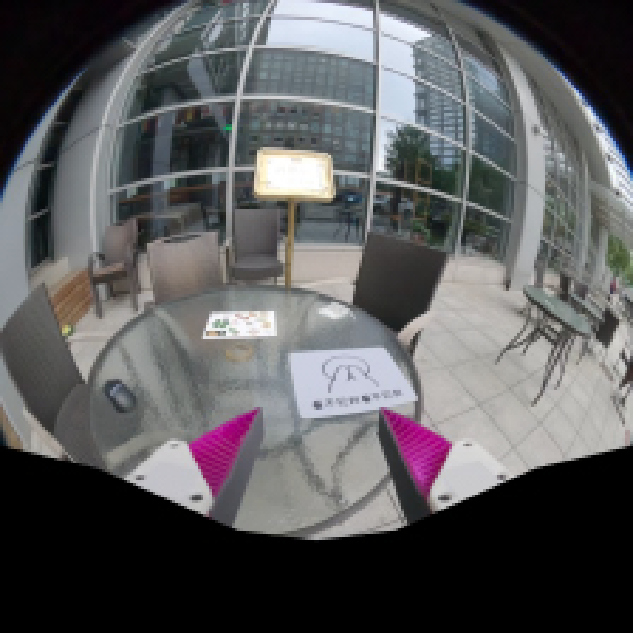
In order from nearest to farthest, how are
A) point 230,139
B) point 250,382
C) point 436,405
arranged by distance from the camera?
point 250,382 < point 436,405 < point 230,139

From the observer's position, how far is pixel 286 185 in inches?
45.46

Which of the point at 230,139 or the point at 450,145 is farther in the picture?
the point at 450,145

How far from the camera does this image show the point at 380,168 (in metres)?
2.74

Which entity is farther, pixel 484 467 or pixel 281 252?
pixel 281 252

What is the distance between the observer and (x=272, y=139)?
2353 mm

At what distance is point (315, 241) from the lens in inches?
126.38

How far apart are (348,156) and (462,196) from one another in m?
2.01

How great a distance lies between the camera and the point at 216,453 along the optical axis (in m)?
0.09

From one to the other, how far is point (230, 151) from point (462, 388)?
3300 millimetres

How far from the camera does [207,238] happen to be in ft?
4.77

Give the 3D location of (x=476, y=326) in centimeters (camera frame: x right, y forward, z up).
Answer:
(183.4, 242.4, -12.4)

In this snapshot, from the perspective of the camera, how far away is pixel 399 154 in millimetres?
2681

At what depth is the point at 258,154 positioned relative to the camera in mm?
1127

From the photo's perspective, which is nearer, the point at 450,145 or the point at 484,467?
the point at 484,467

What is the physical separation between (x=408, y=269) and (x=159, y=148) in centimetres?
322.1

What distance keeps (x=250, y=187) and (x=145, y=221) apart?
153.4 cm

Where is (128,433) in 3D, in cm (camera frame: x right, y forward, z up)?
(-38.0, 33.7, -23.8)

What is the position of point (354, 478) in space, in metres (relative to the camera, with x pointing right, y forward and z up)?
(0.062, 0.342, -0.272)

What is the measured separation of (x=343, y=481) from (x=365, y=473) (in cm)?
4.3

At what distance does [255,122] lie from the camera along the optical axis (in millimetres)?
2184

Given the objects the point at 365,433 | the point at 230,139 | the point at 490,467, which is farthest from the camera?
the point at 230,139

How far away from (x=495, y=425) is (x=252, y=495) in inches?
66.27
